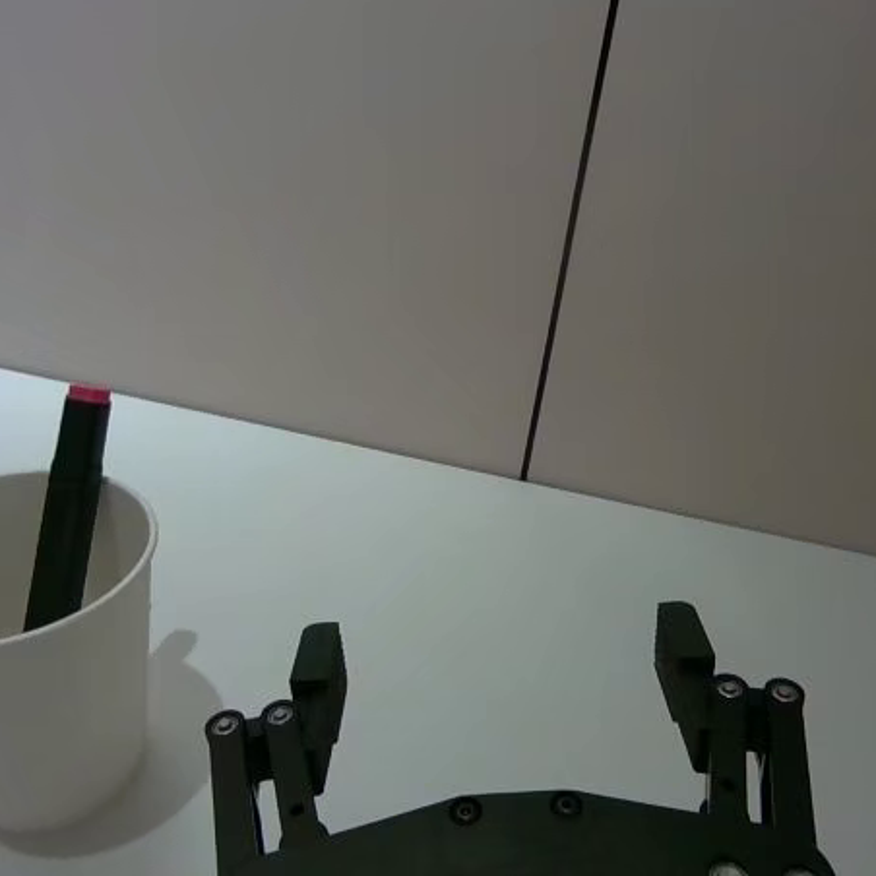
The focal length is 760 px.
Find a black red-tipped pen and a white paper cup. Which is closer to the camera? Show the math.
Black red-tipped pen: at (66, 500), depth ≈ 30.6 cm
White paper cup: at (12, 646), depth ≈ 25.4 cm
Comparison: 25.4 < 30.6
Closer to the camera: white paper cup
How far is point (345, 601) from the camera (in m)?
0.45
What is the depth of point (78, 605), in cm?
31.4
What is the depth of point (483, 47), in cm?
45.2
